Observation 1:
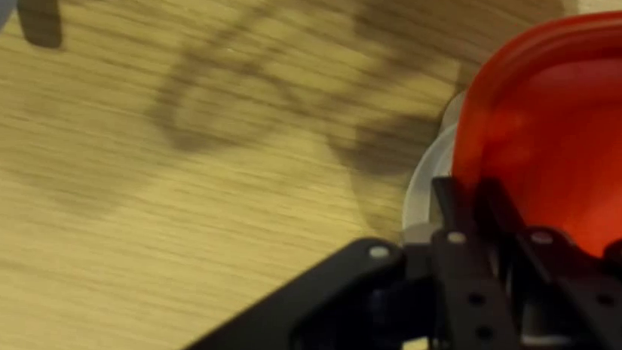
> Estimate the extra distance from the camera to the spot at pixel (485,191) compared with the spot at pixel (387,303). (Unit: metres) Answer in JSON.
{"value_m": 0.033}
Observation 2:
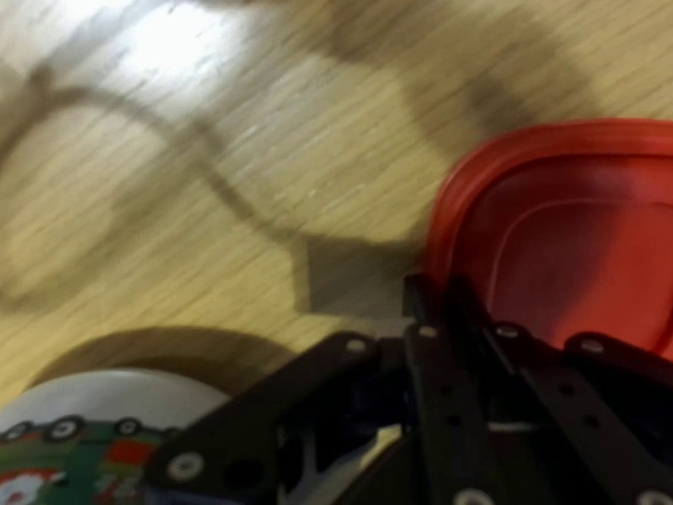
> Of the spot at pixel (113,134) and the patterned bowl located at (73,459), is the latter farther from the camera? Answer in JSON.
{"value": false}
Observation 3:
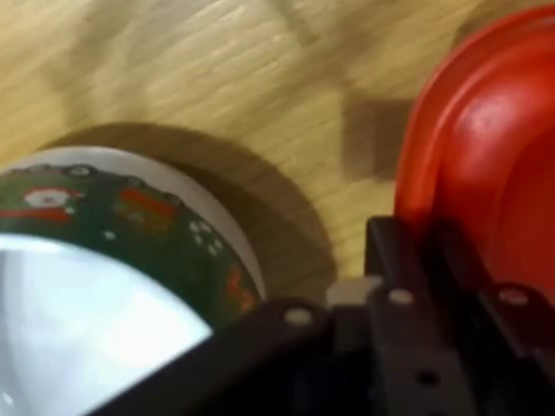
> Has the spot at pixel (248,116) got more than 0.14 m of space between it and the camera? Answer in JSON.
{"value": true}
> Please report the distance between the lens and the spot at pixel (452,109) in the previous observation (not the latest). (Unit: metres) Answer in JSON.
{"value_m": 0.149}
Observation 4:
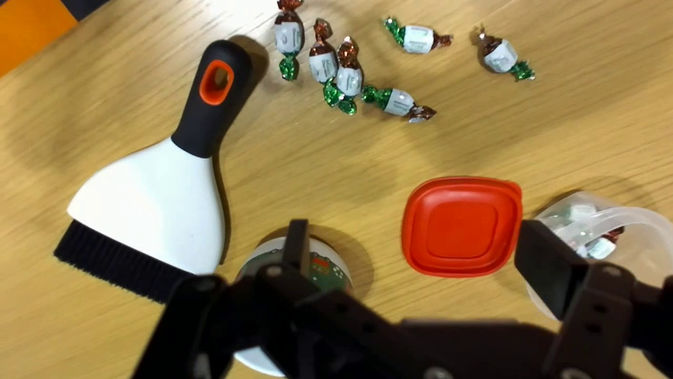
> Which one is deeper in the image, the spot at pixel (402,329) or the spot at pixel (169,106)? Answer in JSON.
{"value": "spot at pixel (169,106)"}
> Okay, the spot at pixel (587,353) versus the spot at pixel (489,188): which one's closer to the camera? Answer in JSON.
{"value": "spot at pixel (587,353)"}
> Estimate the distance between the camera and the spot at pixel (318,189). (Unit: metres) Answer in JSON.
{"value_m": 0.364}
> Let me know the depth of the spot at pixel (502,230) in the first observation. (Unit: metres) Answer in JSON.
{"value_m": 0.133}
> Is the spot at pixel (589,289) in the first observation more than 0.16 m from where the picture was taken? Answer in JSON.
{"value": false}
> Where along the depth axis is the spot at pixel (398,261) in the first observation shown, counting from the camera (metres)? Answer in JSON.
{"value_m": 0.118}
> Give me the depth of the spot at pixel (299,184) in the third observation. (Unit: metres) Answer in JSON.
{"value_m": 0.254}
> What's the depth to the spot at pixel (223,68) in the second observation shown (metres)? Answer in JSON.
{"value_m": 0.140}
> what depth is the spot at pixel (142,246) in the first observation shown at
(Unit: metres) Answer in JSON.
{"value_m": 0.338}
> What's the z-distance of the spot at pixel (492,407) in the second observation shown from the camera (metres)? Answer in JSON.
{"value_m": 0.121}
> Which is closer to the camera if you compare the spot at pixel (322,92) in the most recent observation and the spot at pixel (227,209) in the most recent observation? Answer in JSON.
{"value": "spot at pixel (322,92) in the most recent observation"}
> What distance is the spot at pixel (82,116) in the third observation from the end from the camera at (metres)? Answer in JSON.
{"value_m": 0.143}
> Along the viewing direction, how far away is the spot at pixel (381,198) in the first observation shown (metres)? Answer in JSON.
{"value_m": 0.305}
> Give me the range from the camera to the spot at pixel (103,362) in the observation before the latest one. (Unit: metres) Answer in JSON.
{"value_m": 0.286}
